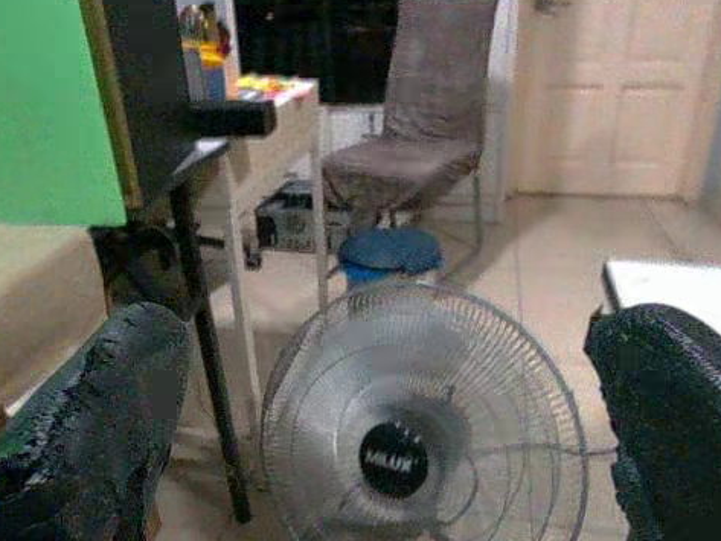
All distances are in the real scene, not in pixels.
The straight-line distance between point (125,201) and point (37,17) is 6.9 inches.
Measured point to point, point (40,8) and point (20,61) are 2.1 inches apart.
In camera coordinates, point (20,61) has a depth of 21.7 inches.
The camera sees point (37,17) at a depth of 20.9 inches.
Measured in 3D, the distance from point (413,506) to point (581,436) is 8.6 inches.
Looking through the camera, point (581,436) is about 28.8 inches away.
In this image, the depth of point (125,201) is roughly 23.7 inches.
